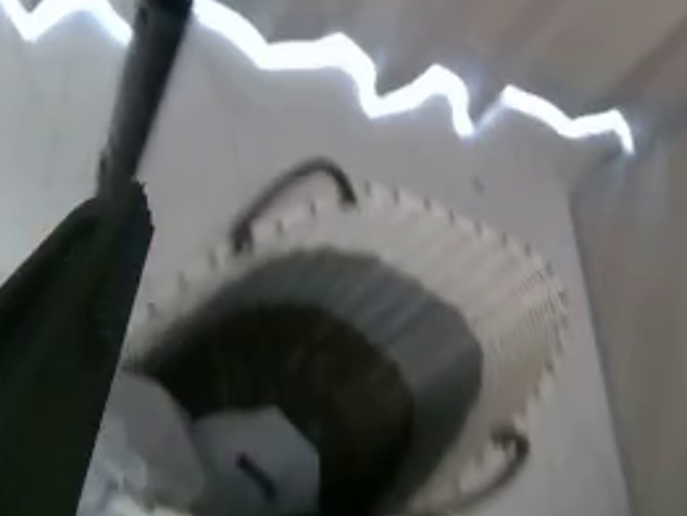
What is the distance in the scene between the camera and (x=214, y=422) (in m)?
1.154

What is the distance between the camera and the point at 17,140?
1.249 m

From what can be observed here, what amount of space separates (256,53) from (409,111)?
0.962ft

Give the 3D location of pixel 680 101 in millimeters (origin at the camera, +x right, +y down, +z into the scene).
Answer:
(622, -290, 1524)

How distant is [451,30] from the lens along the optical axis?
1425 mm

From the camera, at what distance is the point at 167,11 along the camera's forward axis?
52.5 centimetres

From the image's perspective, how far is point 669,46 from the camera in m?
1.425

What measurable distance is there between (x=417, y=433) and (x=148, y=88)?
2.205 feet

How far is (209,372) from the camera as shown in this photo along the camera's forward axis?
45.96 inches

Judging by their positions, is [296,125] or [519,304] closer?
[519,304]

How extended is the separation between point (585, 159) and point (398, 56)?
45.1cm

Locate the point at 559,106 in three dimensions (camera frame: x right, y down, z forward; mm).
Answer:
(414, -291, 1600)

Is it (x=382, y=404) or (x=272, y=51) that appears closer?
(x=382, y=404)

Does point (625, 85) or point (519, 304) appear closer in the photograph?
point (519, 304)

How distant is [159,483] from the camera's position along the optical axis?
715 mm

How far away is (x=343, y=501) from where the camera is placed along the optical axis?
1.145 meters

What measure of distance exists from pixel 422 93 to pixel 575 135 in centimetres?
34.2

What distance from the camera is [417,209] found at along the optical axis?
90.8cm

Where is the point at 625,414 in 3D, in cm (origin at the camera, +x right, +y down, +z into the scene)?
(47.9, 26.4, 142.7)

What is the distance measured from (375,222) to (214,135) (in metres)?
0.526

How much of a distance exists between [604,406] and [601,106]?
56.5 centimetres
